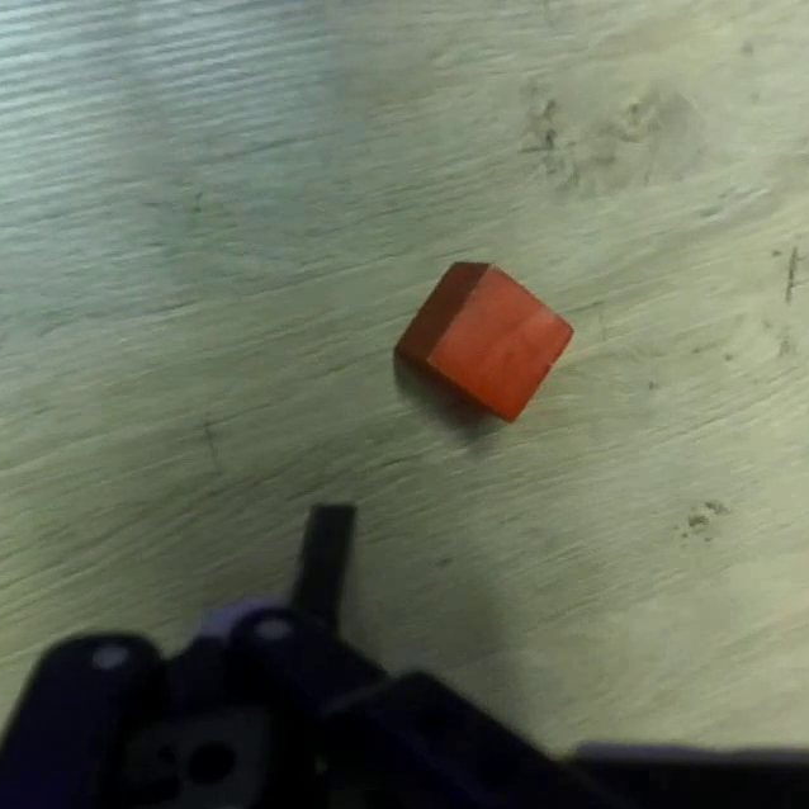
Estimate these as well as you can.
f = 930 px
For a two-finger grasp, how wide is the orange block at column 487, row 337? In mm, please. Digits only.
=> 52
